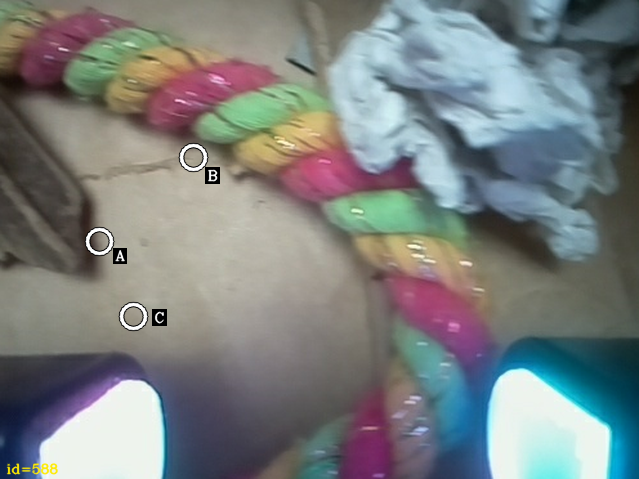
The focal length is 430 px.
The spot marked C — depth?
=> 0.089 m
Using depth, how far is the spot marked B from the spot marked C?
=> 0.036 m
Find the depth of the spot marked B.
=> 0.090 m
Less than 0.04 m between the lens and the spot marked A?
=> No
